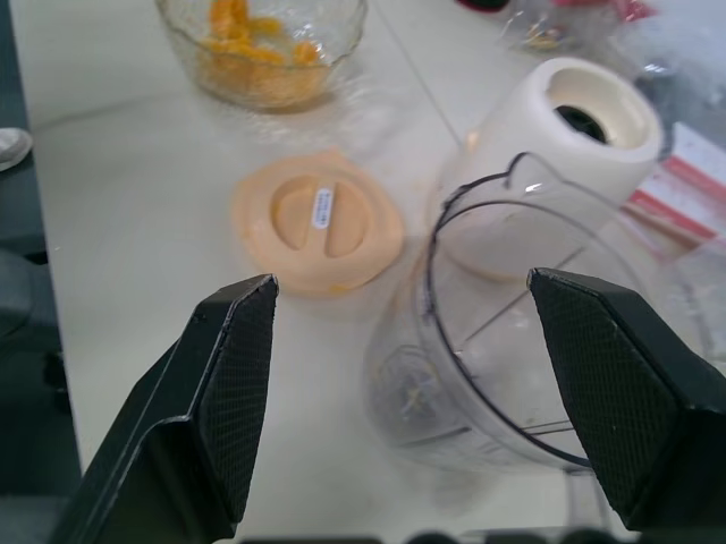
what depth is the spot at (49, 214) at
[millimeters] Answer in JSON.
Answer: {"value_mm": 319}
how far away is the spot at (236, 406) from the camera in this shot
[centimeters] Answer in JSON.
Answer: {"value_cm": 7.1}
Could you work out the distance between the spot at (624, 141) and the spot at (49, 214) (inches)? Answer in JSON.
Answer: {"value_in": 16.3}
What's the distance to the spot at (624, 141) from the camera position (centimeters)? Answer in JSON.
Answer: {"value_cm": 31.1}
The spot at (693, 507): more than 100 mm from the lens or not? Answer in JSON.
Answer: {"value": false}
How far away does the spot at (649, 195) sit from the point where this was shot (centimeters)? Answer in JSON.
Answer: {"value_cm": 45.2}
